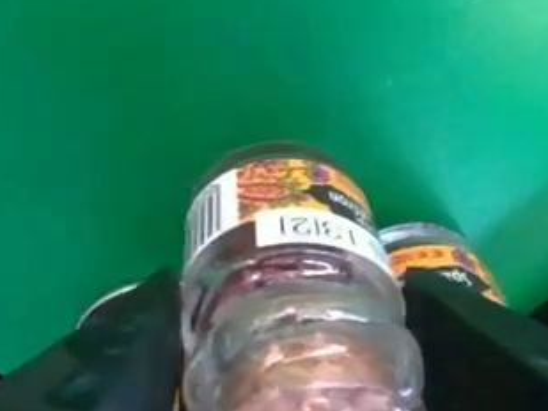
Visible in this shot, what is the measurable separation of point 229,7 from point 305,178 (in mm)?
34

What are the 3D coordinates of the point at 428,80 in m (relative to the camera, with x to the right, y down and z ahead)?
(0.032, -0.026, 0.119)

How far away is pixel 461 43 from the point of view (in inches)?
4.52

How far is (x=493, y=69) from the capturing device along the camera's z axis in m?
0.119

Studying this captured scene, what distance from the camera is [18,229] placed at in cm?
13.0

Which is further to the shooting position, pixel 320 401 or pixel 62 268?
pixel 62 268

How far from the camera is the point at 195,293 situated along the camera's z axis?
9.6 cm

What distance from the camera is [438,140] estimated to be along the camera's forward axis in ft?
0.422

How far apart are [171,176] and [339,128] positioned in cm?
3.8

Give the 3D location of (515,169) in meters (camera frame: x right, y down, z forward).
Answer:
(0.056, -0.009, 0.136)

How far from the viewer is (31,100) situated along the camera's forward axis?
11.1 cm

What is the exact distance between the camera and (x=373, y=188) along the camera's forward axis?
0.135 meters

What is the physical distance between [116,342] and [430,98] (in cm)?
8.3

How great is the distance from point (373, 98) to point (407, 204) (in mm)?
31

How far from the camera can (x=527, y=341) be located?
0.253 ft

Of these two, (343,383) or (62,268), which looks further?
(62,268)

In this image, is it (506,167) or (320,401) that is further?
(506,167)

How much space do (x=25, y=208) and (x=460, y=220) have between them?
0.338 feet

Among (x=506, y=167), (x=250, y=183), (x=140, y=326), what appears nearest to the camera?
(x=140, y=326)

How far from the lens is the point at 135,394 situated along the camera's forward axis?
0.070 m

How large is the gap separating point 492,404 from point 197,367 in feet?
0.141

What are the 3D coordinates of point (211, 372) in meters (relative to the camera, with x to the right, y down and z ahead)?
(-0.009, 0.025, 0.087)

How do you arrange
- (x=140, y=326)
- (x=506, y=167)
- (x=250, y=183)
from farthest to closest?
(x=506, y=167) > (x=250, y=183) > (x=140, y=326)
